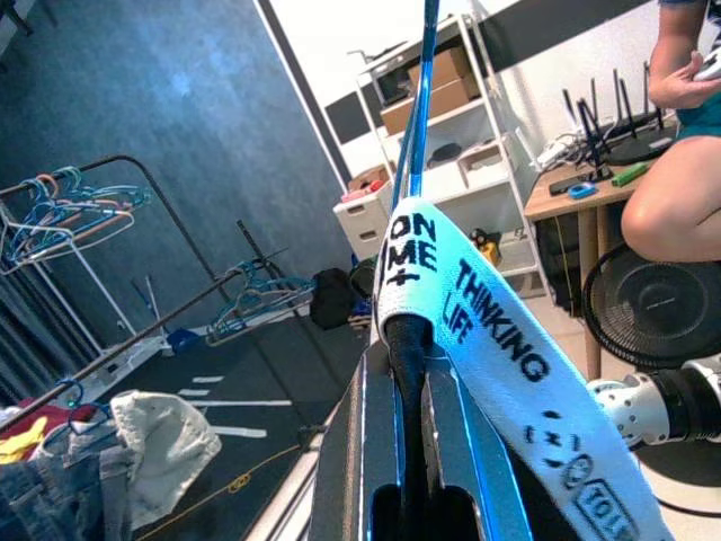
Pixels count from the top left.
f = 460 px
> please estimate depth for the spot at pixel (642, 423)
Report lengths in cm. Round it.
36
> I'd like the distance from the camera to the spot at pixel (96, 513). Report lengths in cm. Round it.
84
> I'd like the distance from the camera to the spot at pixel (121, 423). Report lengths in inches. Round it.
38
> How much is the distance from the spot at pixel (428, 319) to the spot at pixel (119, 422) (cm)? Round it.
105
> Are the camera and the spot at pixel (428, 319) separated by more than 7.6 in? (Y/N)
N
